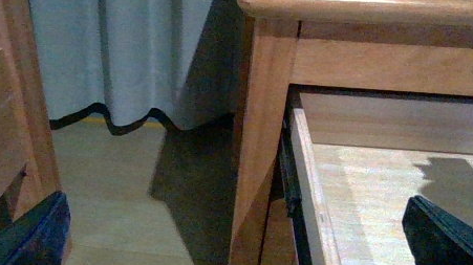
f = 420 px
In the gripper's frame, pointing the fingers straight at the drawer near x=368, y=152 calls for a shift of 160 millimetres right and 160 millimetres down.
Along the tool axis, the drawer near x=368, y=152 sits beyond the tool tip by 261 millimetres.
